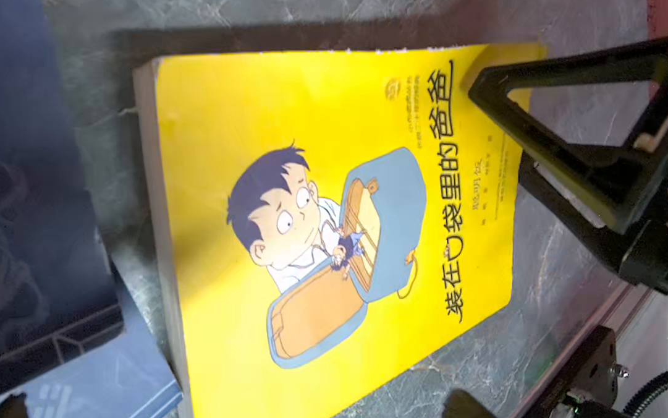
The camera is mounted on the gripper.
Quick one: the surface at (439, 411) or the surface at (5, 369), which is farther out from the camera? the surface at (439, 411)
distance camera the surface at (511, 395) 33.6 centimetres
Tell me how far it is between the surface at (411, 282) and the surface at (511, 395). 17.2 centimetres
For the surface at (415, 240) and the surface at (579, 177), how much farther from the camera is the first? 3.7 centimetres
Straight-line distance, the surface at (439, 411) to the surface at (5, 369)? 23.9 centimetres
